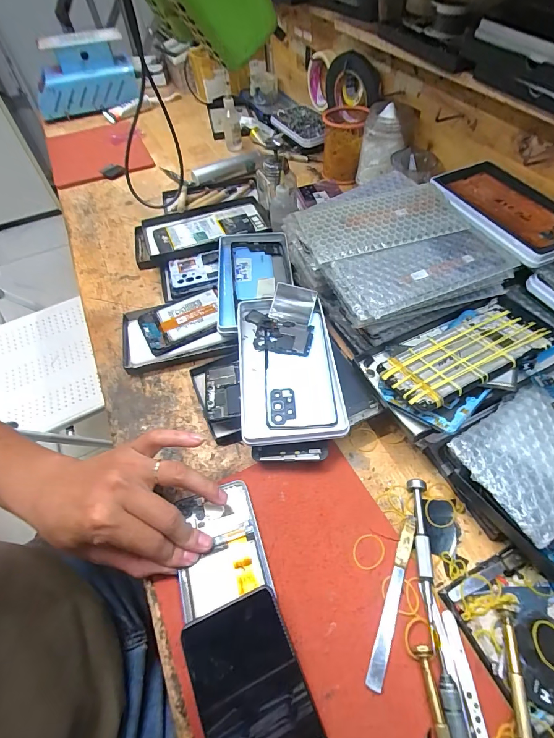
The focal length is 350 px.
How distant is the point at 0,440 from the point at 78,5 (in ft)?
5.169

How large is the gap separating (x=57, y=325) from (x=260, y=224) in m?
0.588

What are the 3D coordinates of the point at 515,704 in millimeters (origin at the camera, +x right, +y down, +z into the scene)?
(162, 228, 240)

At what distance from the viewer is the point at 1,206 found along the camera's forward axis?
163.6 centimetres

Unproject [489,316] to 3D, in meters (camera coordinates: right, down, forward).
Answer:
(0.221, -0.054, 0.367)

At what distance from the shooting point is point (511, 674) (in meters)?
0.248

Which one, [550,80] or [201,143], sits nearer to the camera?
[550,80]

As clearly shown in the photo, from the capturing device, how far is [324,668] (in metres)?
0.263

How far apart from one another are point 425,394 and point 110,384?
345 millimetres

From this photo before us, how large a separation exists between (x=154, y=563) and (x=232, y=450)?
122 millimetres

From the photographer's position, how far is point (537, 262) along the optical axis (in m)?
0.372

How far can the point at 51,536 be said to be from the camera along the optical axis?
0.894 ft

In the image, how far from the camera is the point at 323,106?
0.722 metres

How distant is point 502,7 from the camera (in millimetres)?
341

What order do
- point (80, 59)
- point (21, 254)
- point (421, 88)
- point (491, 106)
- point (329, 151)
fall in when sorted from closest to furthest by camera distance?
point (491, 106) → point (421, 88) → point (329, 151) → point (80, 59) → point (21, 254)

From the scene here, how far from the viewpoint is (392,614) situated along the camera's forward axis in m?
0.279

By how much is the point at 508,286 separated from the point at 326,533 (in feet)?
1.170

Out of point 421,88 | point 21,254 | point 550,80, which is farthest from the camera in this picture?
point 21,254

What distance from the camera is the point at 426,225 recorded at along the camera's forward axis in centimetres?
37.8

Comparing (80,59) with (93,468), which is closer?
(93,468)

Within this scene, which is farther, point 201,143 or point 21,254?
point 21,254

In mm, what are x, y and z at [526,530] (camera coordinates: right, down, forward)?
(183, 118, 259)

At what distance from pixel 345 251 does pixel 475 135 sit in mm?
296
